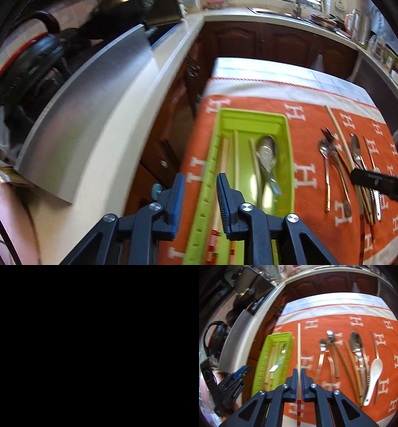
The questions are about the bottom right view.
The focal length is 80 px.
sensor-to-point at (322, 327) distance:
247 millimeters.
greater camera distance (the point at (301, 290), the orange H-patterned cloth at (308, 334)):
The point at (301, 290).
the point at (305, 297) distance to camera:
725 millimeters.
the point at (252, 321) camera range:
354 millimeters.
the point at (267, 405) distance from viewpoint:
60 millimeters.
closer to camera (the point at (292, 343) vs the point at (362, 354)):
The point at (362, 354).
the point at (322, 327)–the orange H-patterned cloth at (308, 334) distance:
56 millimeters.
